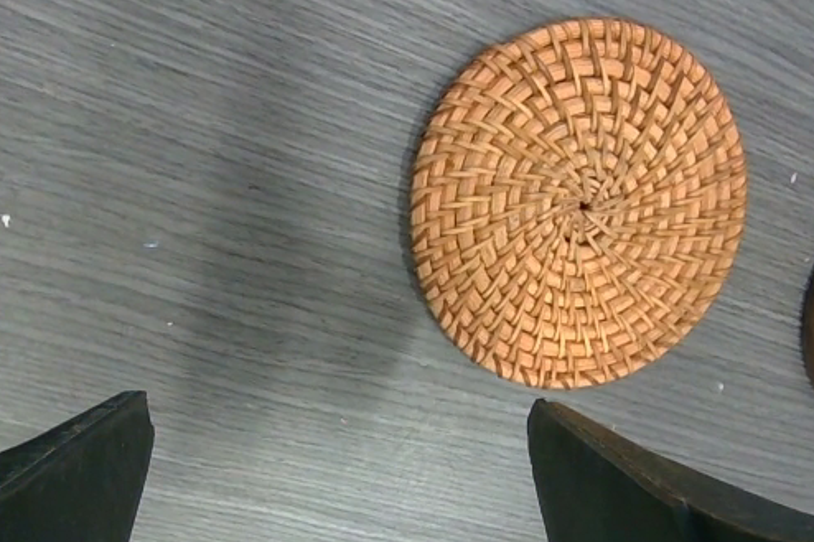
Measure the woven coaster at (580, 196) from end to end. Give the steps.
Physical span: about 10.5 cm
Endpoints: (578, 20), (578, 386)
Apparent span = 386 - 20 = 366 px
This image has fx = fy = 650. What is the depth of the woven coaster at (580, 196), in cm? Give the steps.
Depth = focal length * physical span / apparent span = 650 * 10.5 / 366 = 18.6 cm
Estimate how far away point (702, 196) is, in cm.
19.2
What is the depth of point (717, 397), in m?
0.216
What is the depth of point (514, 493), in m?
0.210
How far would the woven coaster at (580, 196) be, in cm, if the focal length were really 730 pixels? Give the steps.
Depth = focal length * physical span / apparent span = 730 * 10.5 / 366 = 20.9 cm
